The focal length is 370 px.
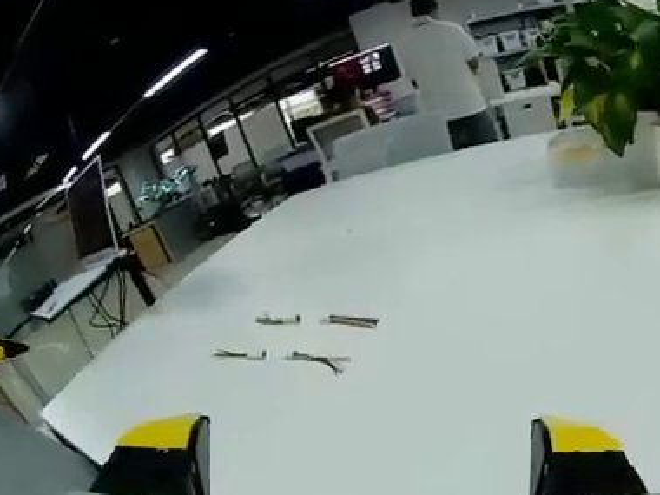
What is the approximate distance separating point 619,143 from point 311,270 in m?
0.549

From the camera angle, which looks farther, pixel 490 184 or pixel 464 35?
pixel 464 35

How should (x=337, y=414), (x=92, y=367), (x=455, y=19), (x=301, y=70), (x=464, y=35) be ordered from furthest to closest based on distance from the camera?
(x=301, y=70), (x=455, y=19), (x=464, y=35), (x=92, y=367), (x=337, y=414)

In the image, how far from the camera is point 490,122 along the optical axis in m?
2.378

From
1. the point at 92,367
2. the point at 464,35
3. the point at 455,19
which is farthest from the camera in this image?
the point at 455,19

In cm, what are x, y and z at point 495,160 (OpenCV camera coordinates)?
(42.7, -23.1, 86.7)

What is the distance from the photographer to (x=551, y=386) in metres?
0.226

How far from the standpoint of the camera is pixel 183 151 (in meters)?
5.494

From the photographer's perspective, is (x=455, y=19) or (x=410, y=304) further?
(x=455, y=19)

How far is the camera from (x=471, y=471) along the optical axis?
0.195m

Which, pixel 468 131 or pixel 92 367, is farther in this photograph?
pixel 468 131

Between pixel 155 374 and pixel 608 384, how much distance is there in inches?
22.38

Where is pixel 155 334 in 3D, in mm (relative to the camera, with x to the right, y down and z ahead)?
(-349, 167, 654)

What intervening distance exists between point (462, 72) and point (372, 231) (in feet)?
6.885

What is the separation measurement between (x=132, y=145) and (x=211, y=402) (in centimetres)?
637.7

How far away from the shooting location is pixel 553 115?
2348 mm

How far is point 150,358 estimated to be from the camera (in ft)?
1.821

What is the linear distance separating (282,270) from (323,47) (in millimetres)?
5612

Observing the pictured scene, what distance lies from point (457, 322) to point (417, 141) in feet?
3.312

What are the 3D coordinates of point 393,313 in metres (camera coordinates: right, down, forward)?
(0.072, 0.076, 0.412)

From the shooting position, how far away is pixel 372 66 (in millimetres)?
3190

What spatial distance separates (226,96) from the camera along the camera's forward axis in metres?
5.391

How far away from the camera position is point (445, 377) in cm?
28.8
